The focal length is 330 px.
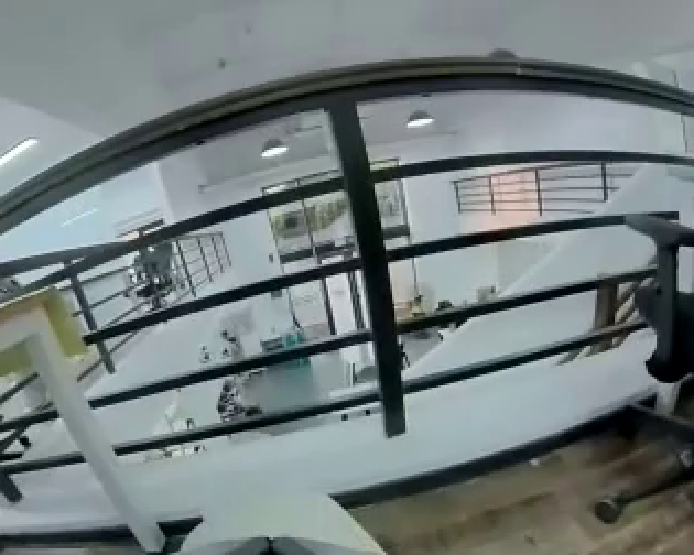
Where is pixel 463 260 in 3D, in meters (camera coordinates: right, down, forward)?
(2.205, -0.357, 6.508)

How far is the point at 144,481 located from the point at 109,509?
147 mm

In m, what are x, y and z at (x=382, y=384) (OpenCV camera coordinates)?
(0.097, 0.267, 0.825)

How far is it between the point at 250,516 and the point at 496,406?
33.63 inches

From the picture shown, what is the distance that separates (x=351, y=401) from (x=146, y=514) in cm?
63.4

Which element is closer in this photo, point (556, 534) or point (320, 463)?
point (556, 534)

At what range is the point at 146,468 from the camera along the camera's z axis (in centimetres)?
82.3

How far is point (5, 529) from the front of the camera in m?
0.502

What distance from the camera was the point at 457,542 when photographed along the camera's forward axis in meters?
0.587

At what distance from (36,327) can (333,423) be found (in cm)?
85.4

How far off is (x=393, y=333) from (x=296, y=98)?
1.827 ft

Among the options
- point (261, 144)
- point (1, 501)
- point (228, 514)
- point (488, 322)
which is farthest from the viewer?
point (261, 144)

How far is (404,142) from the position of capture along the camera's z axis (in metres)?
6.990

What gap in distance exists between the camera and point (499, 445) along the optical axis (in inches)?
31.10

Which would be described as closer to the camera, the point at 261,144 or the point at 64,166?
the point at 64,166

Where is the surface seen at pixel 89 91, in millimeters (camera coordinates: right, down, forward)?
(-2239, -1944, 2510)

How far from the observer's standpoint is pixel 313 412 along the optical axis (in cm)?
81.1

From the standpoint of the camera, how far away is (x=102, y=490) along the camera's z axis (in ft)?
2.332

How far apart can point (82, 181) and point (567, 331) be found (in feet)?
10.064

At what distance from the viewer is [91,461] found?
1.692 feet

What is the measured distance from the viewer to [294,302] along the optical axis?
753.1 centimetres

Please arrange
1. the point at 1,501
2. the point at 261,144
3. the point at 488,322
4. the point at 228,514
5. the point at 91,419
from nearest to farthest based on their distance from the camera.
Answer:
the point at 228,514 → the point at 91,419 → the point at 1,501 → the point at 488,322 → the point at 261,144
